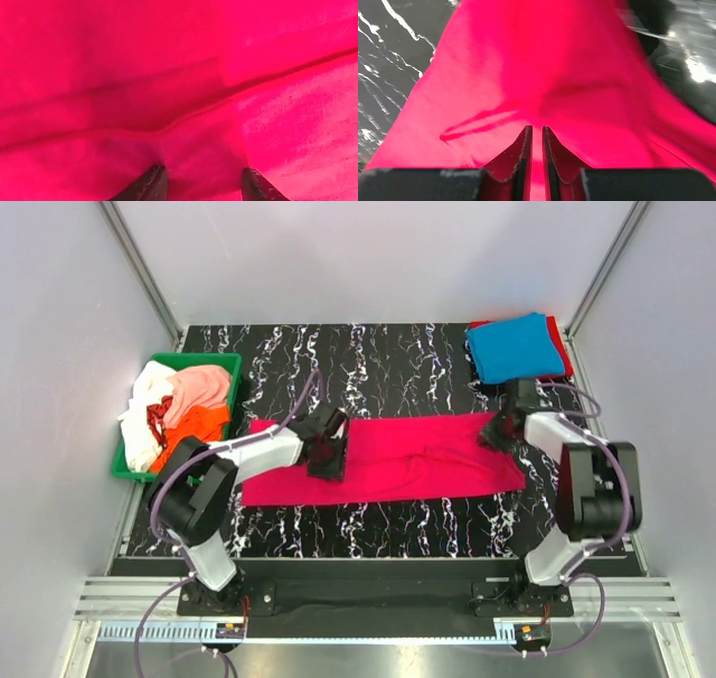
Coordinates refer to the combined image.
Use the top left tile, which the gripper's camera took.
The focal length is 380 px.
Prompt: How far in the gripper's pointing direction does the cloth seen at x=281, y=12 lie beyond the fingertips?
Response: 34 mm.

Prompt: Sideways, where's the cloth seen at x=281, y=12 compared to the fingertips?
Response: Right: 28 mm.

